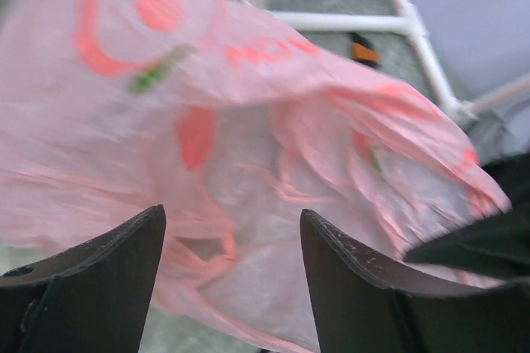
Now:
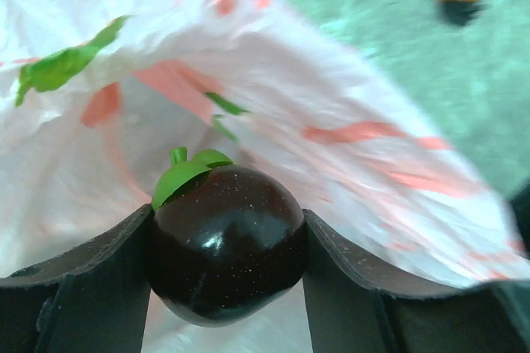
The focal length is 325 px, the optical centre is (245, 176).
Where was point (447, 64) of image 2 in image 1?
hidden
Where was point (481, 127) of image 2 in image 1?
hidden
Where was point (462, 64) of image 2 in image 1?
hidden
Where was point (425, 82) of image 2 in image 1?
hidden
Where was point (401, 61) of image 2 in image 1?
hidden
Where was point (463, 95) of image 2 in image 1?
hidden
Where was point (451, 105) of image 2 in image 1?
hidden
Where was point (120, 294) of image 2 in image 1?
on the gripper
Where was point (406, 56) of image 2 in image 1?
hidden
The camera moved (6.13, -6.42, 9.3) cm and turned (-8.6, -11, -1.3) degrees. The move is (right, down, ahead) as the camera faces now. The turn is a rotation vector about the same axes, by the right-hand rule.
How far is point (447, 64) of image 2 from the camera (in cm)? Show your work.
In image 1: hidden, so can't triangulate
Estimated depth ≈ 34.4 cm
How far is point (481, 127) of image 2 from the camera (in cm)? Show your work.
In image 1: hidden, so can't triangulate
Estimated depth ≈ 34.4 cm
